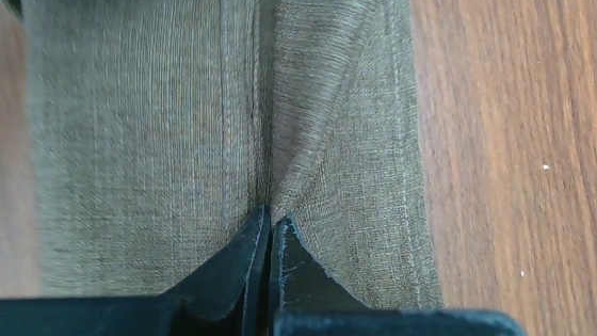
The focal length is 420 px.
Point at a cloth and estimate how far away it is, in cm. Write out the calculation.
Location: (194, 100)
Edges: (30, 122), (414, 94)
Span in pixels = √((414 - 30)² + (122 - 94)²) = 385 px
Physical span ≈ 14.2 cm
Distance = focal length · physical span / span in pixels = 420 · 14.2 / 385 = 15.5 cm
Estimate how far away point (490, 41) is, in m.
0.183
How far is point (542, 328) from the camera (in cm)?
18.6
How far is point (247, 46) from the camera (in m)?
0.153
